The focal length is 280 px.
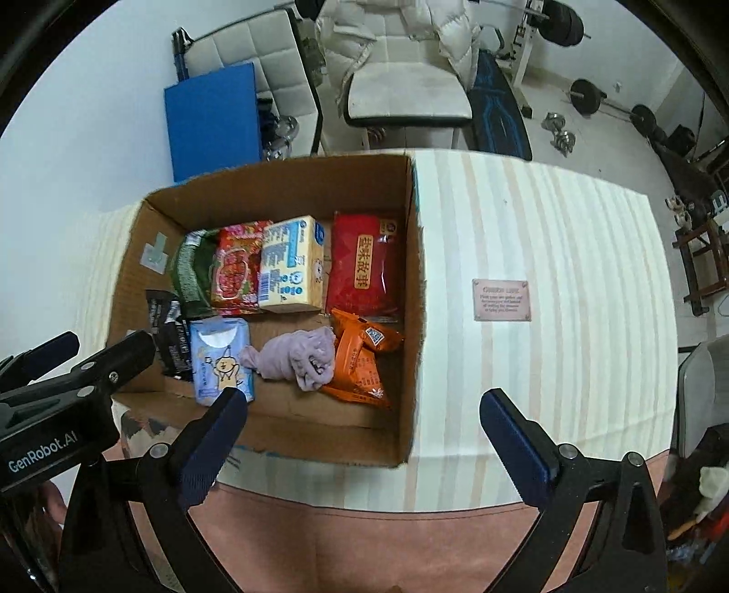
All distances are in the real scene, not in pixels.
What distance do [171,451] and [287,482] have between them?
0.277 metres

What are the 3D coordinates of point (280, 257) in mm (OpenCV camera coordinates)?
(-86, -53, 280)

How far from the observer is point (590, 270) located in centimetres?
29.1

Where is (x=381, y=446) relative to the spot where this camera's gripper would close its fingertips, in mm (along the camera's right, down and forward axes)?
(14, 77, 81)

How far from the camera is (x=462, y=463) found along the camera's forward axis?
0.883ft

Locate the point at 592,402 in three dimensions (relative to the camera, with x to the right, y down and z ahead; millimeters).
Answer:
(302, 123, 259)

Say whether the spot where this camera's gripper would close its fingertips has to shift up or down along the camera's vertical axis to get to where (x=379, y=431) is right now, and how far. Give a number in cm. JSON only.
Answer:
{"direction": "down", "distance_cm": 9.0}

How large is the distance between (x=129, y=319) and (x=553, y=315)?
531 millimetres

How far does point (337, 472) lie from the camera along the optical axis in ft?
0.923

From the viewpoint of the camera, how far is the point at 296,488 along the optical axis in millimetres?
281

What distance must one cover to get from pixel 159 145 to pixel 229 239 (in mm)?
667

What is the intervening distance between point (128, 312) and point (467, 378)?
1.372ft

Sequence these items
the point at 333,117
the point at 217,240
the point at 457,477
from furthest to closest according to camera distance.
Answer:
1. the point at 333,117
2. the point at 217,240
3. the point at 457,477

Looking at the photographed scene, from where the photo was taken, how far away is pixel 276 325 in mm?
317

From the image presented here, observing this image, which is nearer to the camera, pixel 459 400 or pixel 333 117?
pixel 459 400

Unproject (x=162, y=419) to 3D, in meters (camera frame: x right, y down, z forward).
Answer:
(-0.191, 0.106, 0.201)

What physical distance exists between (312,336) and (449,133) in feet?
4.574

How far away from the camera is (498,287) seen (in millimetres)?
304

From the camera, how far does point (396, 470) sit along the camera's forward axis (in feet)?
0.904

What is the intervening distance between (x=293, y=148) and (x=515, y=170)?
687mm

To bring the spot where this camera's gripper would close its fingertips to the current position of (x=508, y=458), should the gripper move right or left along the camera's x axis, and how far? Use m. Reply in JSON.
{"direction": "right", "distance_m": 0.052}

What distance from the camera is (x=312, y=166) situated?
9.75 inches

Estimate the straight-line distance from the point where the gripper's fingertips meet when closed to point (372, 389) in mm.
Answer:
118

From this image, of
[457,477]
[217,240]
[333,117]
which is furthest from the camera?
[333,117]

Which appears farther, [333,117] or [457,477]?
[333,117]

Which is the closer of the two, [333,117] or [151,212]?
[151,212]

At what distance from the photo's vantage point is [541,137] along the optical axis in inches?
43.74
